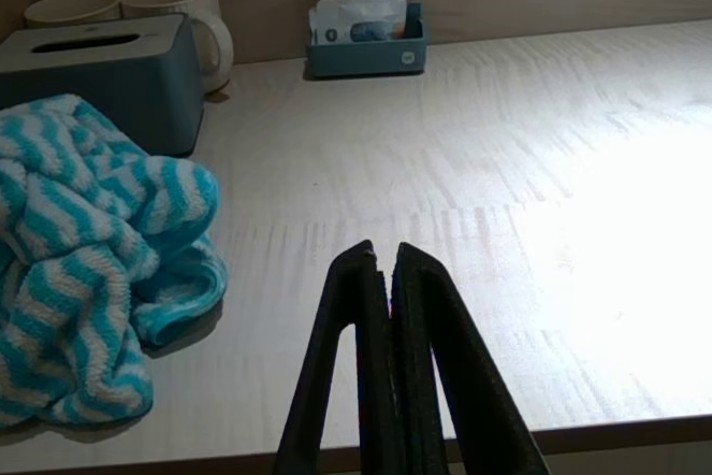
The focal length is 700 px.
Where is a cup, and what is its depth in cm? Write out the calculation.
Location: (69, 9)
Endpoints: (23, 15), (119, 2)
Apparent span = √((119 - 23)² + (15 - 2)²) = 97 px
True span ≈ 8.5 cm
Distance from the camera = focal length × true span / apparent span = 700 × 8.5 / 97 = 61.3 cm
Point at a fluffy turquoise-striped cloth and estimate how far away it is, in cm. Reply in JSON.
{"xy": [69, 272], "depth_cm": 33.4}
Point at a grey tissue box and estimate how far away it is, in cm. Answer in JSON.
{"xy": [121, 62], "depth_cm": 51.6}
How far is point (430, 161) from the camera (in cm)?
53.7
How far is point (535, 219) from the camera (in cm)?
46.1
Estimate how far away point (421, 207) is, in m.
0.48
